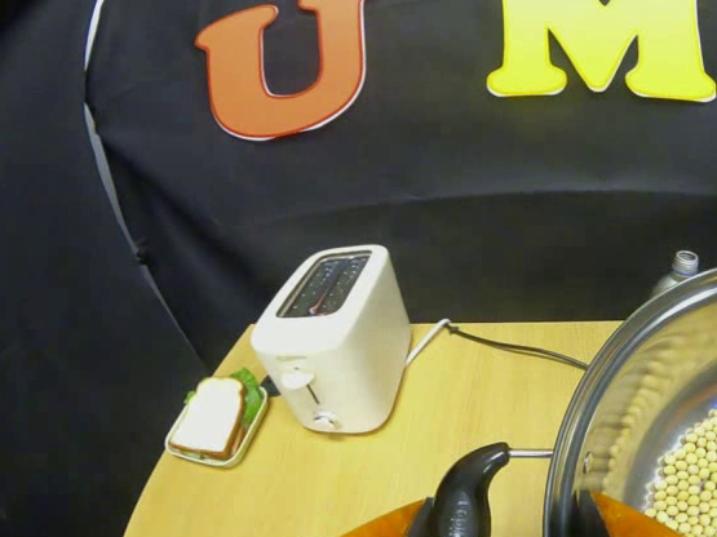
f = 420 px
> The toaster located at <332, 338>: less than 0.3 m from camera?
No.
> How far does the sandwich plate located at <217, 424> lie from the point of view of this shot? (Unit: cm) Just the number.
47.4
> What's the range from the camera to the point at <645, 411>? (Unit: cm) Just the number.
14.2
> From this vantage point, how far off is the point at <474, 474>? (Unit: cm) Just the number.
12.2
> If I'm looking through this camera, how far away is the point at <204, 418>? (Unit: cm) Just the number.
48.7
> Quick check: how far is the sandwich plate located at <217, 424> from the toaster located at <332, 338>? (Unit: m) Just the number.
0.231
